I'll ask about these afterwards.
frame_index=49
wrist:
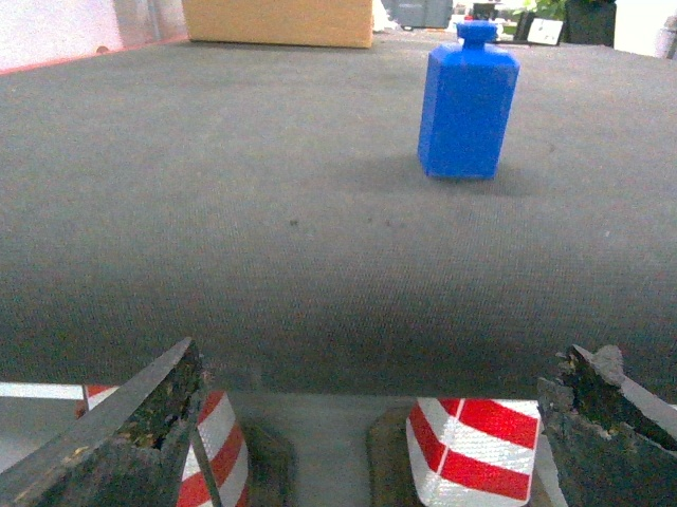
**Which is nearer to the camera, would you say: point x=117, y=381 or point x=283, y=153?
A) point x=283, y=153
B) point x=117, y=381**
B)

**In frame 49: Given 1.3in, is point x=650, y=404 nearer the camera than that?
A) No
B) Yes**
A)

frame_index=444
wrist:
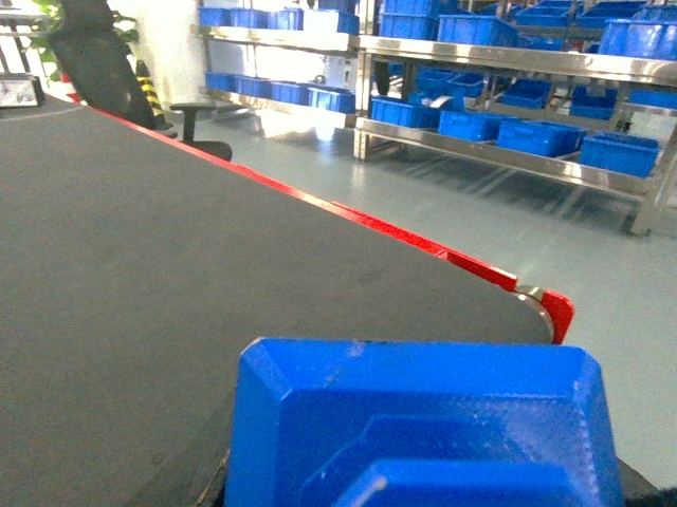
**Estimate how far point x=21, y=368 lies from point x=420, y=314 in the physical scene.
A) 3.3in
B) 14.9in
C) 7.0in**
B)

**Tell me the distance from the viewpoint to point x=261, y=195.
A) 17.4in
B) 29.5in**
B)

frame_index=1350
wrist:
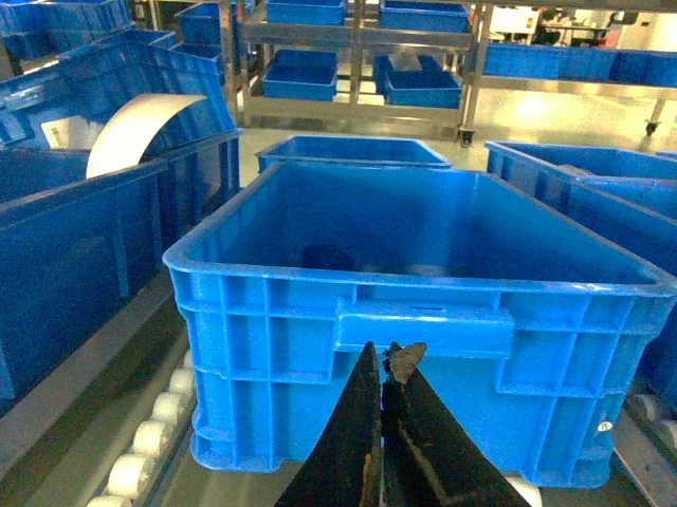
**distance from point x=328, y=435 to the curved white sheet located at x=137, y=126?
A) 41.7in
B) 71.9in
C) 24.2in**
C)

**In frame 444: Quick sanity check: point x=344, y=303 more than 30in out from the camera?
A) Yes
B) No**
B)

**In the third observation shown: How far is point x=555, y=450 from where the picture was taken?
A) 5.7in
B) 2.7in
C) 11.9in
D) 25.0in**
C)

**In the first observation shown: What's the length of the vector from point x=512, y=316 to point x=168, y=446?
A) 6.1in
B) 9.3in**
A)

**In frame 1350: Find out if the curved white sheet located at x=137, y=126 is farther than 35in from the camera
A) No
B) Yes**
A)

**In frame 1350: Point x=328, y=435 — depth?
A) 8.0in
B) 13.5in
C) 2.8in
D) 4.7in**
C)

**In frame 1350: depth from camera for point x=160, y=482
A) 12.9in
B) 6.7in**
A)

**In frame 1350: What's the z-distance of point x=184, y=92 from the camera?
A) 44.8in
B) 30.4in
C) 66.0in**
B)

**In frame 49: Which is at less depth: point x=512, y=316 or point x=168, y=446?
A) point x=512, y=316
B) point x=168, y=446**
B)

